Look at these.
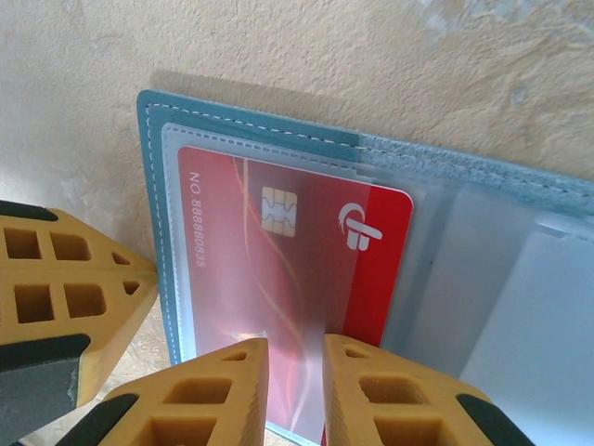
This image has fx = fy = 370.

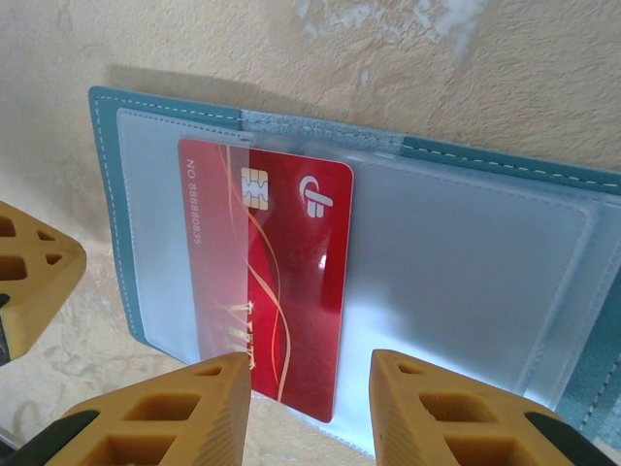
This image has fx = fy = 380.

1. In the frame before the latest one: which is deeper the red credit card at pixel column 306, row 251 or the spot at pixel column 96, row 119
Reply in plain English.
From the camera's viewpoint, the farther of the red credit card at pixel column 306, row 251 and the spot at pixel column 96, row 119 is the spot at pixel column 96, row 119.
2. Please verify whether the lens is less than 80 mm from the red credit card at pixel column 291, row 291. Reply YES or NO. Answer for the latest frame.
NO.
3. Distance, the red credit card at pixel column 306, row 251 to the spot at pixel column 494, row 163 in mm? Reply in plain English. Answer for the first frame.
The actual distance between the red credit card at pixel column 306, row 251 and the spot at pixel column 494, row 163 is close to 43 mm.
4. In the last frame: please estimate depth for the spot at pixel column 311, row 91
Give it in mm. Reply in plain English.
The camera is separated from the spot at pixel column 311, row 91 by 98 mm.
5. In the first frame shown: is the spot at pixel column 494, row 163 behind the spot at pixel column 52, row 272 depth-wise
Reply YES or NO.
NO.
